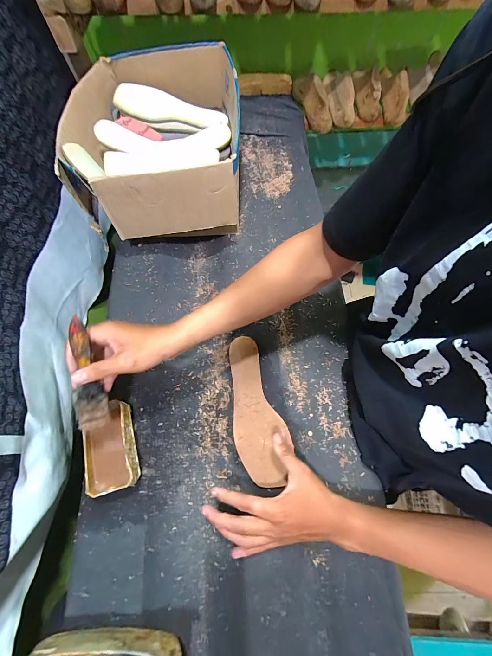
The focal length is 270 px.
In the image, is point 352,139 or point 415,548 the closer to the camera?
point 415,548

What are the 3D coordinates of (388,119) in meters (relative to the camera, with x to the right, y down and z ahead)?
(0.394, -0.576, 0.752)

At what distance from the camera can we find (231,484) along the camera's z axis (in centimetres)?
43.2

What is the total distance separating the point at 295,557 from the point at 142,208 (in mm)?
604

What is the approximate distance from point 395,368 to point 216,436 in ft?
1.001

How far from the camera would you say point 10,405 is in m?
0.466

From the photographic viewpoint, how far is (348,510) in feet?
1.133

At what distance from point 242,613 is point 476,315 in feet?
1.553

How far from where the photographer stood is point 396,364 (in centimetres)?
30.5

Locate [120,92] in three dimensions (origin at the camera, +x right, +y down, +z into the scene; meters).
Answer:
(-0.256, -0.483, 0.558)

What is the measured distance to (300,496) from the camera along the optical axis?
1.159ft

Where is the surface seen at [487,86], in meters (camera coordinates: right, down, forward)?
(0.148, -0.148, 0.167)

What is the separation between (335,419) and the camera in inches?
18.08

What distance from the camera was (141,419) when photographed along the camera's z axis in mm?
456

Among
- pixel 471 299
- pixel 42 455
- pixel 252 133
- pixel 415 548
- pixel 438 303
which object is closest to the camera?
pixel 471 299

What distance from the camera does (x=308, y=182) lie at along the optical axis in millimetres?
650

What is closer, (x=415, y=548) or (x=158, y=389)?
(x=415, y=548)

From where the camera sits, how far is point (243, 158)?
2.245ft

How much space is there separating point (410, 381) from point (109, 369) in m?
0.343

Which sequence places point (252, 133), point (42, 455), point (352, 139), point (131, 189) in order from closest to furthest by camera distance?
point (131, 189) → point (42, 455) → point (252, 133) → point (352, 139)

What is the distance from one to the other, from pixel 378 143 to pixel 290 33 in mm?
495

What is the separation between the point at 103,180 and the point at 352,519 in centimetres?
59.3

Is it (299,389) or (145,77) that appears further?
(145,77)
